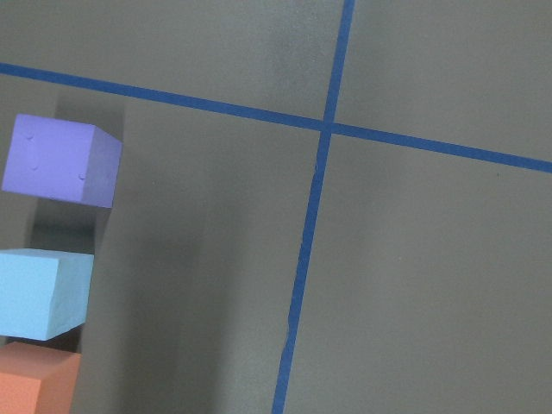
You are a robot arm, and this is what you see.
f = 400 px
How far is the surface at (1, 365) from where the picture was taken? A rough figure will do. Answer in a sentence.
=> I'd say 0.30 metres.
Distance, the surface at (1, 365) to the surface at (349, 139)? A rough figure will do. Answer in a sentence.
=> It comes to 0.34 metres.
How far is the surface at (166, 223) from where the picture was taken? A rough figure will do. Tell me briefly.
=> Roughly 0.36 metres from the viewpoint.
